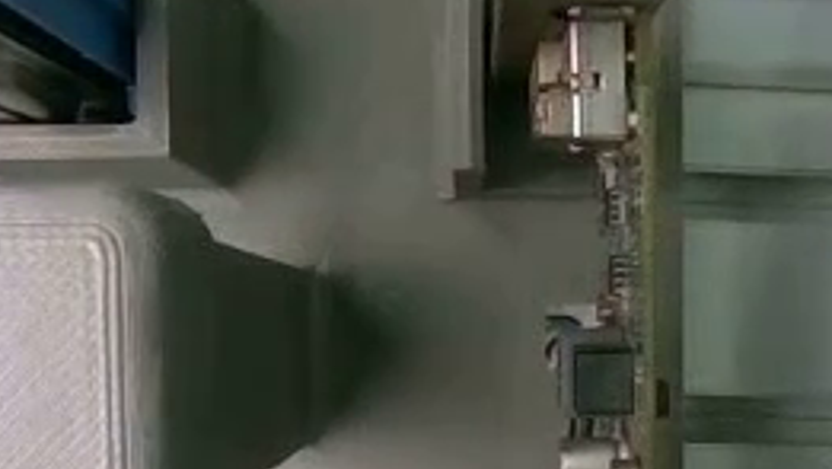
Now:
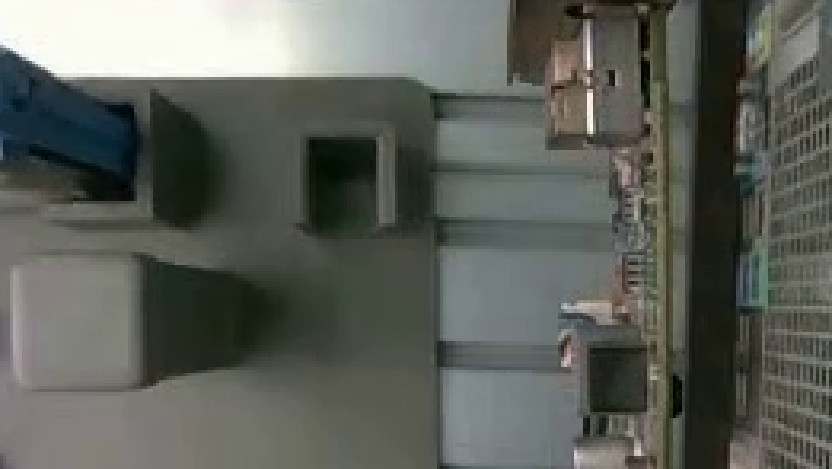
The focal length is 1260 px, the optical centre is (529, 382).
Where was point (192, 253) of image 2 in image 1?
[237, 228]
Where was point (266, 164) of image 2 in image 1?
[381, 69]
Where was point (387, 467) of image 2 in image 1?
out of view
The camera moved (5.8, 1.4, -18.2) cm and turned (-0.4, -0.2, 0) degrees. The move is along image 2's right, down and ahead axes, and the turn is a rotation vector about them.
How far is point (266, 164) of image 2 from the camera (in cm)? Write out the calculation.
Same point in image 1: (381, 69)
Lens distortion: small
Without the rotation = (381, 69) rotated by (0.4, 0.2, 0) degrees = (385, 60)
Disparity in x = 385 - 266 = 119 px
Pixels from centre = 385 - 529 = -144 px
Depth = (focal length * move right - pixels from centre * move ahead) / disparity = (1260 * 5.8 - (-144) * (-18.2)) / 119 = (7308 - 2620.8) / 119 = 4687.2 / 119 = 39.4 cm
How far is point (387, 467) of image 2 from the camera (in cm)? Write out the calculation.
Same point in image 1: out of view, so can't triangulate
Estimated depth: about 40.8 cm
